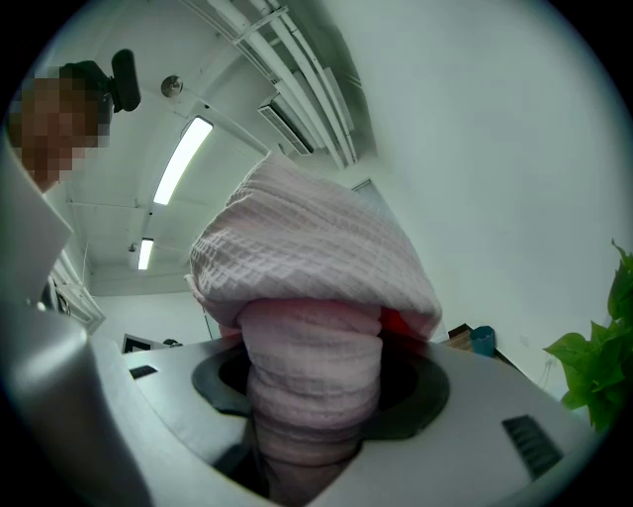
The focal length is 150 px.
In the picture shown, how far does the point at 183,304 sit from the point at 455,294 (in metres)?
5.798

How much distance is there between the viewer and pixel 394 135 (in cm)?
107.7

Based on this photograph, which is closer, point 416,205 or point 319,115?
point 319,115

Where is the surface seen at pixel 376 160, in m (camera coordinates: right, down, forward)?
(0.843, -1.368, 1.909)

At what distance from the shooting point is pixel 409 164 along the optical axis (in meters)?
1.155

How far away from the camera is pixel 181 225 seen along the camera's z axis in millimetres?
2562

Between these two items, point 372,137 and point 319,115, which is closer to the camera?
point 319,115

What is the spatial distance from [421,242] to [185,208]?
13.110 feet

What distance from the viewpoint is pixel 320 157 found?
231.4cm

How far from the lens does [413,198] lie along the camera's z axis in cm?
152.1

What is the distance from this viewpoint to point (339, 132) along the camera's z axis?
4.789 feet

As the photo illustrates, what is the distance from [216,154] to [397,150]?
2.396 meters

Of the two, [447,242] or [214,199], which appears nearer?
[447,242]

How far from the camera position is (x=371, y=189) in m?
1.955

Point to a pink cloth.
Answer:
(308, 268)

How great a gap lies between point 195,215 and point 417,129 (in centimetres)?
376.3

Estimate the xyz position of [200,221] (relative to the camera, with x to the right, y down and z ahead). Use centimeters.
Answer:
(-266.0, -73.1, 278.9)

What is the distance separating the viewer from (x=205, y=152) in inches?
62.44
